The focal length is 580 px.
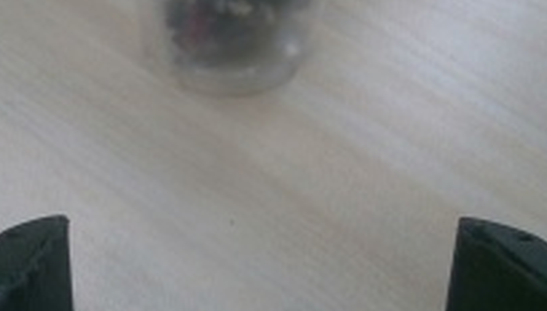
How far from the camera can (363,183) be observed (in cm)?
15.0

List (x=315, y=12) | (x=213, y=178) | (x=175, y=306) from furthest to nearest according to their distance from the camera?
(x=315, y=12) → (x=213, y=178) → (x=175, y=306)

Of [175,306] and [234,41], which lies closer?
[175,306]

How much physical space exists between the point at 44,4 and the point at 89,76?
3.3 cm

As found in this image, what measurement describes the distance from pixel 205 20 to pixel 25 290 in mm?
94

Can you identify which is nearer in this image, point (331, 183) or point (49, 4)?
point (331, 183)

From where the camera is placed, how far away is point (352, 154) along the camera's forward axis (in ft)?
0.510

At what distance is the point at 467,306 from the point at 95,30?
0.126 metres

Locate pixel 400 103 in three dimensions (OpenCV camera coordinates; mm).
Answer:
(35, -14, 170)

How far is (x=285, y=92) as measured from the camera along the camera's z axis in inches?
6.49

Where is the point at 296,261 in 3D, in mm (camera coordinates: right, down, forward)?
(5, 24, 133)

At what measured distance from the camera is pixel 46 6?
0.171 meters

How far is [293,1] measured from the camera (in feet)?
0.506

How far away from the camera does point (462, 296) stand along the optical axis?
0.094 m

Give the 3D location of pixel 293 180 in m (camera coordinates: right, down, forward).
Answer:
(0.005, 0.007, 0.147)

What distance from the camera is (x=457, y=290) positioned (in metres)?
0.096

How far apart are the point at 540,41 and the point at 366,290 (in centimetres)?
11.0

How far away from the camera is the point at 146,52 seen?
164mm

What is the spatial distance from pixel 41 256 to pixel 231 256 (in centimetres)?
5.8

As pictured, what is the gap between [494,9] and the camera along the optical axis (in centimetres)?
20.3

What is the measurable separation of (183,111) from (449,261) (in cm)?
7.6

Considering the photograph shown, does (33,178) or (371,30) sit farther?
(371,30)

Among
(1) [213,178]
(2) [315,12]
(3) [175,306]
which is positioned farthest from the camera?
(2) [315,12]
